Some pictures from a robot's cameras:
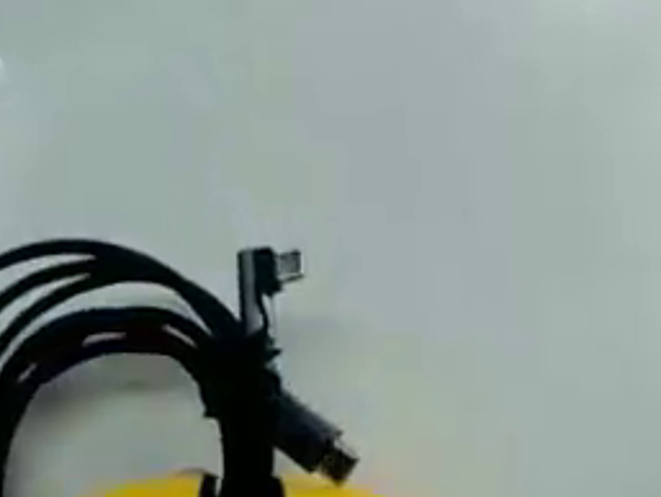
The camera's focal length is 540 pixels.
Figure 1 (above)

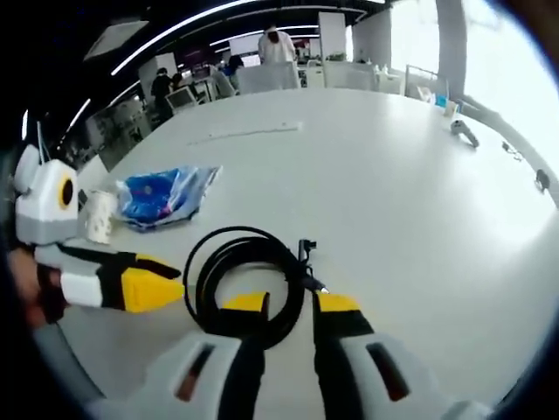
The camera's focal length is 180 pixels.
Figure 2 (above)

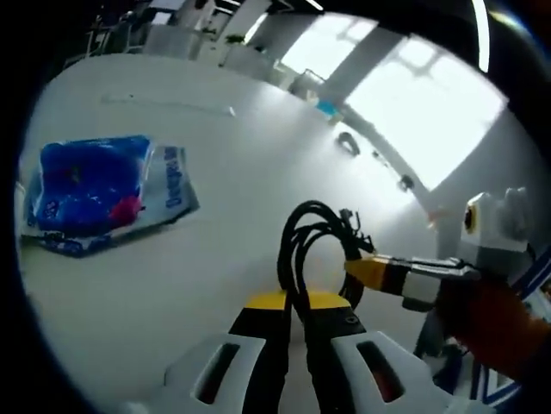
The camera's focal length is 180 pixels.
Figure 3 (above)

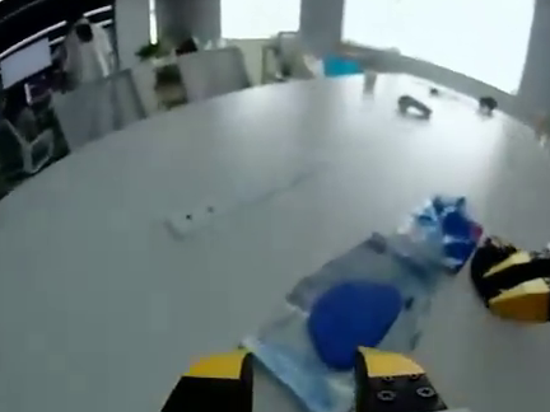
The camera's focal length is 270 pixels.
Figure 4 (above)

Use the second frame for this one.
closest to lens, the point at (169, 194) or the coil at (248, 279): coil at (248, 279)
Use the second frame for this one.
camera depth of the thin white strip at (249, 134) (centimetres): 39.5
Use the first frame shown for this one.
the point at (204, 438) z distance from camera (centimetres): 13.1
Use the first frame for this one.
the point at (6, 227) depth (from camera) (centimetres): 17.7
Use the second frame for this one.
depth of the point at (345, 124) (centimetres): 38.9
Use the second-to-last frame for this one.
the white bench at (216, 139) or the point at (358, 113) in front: white bench at (216, 139)
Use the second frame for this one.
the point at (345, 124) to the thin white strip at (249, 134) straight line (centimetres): 23.0
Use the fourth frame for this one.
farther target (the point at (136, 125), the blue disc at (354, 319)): point at (136, 125)
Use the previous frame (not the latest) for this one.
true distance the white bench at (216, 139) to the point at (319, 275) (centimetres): 24.9
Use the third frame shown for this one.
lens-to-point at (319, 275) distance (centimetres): 20.5
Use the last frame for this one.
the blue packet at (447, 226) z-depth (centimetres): 32.1
